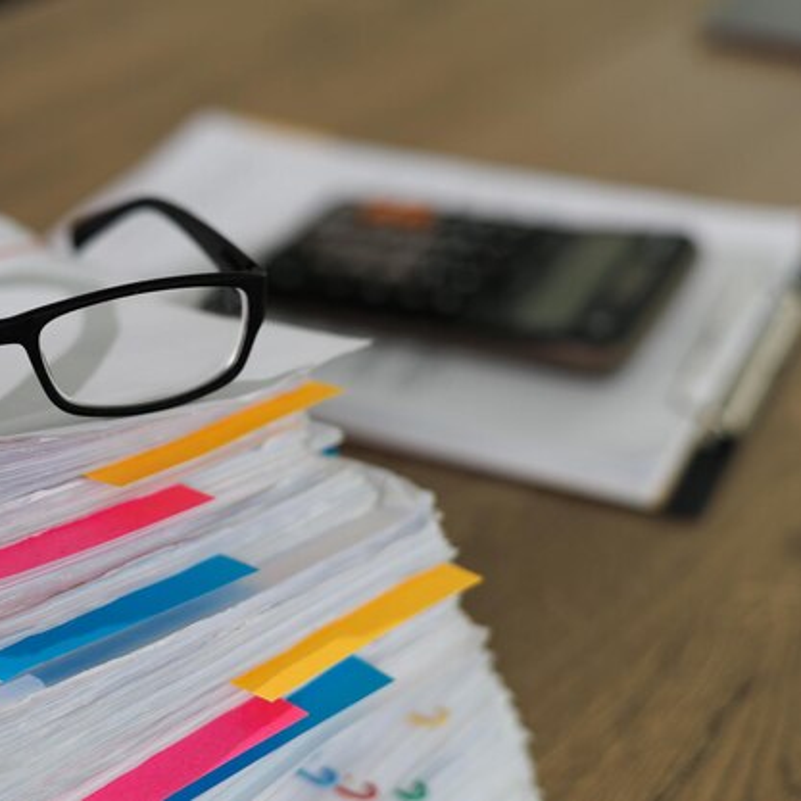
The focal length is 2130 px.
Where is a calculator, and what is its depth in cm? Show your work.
Location: (481, 279)
Edges: (266, 264), (669, 294)
Size in pixels = sqrt((669 - 266)^2 + (294 - 264)^2) = 404 px
True size ≈ 12.9 cm
Depth = focal length * true size / size in pixels = 2130 * 12.9 / 404 = 68.0 cm
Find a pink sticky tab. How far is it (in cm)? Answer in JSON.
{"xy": [60, 542], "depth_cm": 43.4}
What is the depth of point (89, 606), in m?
0.439
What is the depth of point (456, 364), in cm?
66.8
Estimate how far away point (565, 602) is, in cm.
57.0
